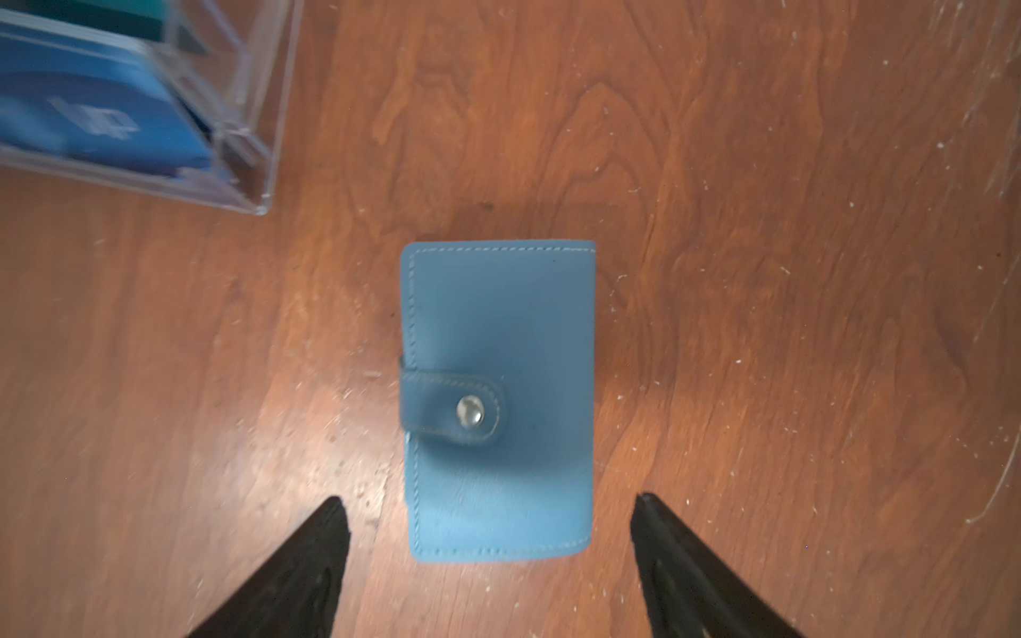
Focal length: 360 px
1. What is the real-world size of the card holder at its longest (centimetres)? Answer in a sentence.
In real life, the card holder is about 10.3 cm long.
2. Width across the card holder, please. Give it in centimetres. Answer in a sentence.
A gripper closing on the card holder needs an opening of about 6.7 cm.
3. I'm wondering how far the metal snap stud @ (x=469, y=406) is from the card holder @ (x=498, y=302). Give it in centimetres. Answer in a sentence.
The actual distance between the card holder @ (x=498, y=302) and the metal snap stud @ (x=469, y=406) is close to 3.3 cm.
